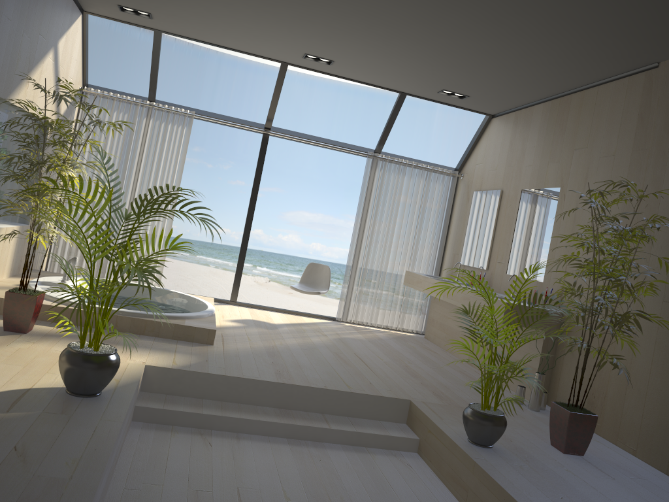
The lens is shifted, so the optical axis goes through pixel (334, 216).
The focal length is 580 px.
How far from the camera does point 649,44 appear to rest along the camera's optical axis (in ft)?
13.1

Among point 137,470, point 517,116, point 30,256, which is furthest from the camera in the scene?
point 517,116

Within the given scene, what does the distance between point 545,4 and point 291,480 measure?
128 inches

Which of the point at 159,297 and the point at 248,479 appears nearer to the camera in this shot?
the point at 248,479

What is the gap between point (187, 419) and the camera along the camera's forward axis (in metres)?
3.51

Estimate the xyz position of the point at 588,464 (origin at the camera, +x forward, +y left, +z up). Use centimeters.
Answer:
(344, -151, -147)

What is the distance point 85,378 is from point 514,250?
4.18 meters

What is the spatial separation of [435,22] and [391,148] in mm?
13034

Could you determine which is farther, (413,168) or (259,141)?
(259,141)

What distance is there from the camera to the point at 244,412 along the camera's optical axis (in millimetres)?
3699

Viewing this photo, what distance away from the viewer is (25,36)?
4.36 meters

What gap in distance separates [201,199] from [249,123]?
10263 millimetres

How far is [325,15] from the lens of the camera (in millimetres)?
4626

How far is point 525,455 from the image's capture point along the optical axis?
133 inches

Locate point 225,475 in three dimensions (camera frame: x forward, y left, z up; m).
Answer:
(2.97, 0.56, -1.33)

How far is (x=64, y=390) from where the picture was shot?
2.99m

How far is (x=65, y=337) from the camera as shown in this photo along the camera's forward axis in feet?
13.1

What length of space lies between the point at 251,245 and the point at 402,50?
41.0ft

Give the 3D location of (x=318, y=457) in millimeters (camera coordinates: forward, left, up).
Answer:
(3433, 95, -1433)

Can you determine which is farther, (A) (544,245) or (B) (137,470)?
(A) (544,245)

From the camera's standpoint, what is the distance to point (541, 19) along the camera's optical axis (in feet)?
12.9

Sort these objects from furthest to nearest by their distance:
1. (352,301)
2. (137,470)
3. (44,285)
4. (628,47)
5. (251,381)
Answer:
(352,301), (44,285), (628,47), (251,381), (137,470)

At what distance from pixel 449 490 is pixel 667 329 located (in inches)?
69.5
